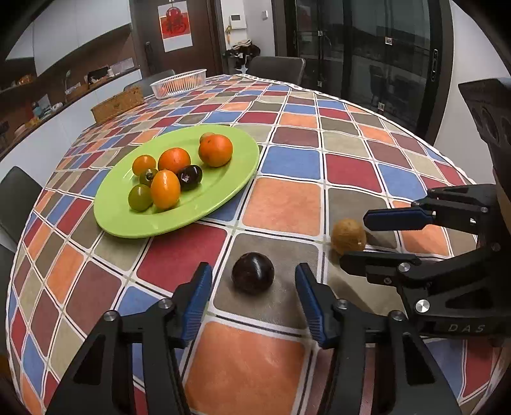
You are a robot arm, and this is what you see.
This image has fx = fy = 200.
- Turning the image 90 degrees clockwise, in which half would the smooth orange located at (165,189) land, bottom or top?
- top
- If the robot turned its wrist camera as little as possible so that the wicker box located at (121,102) ended up dead centre, would it turn left or right?
- left
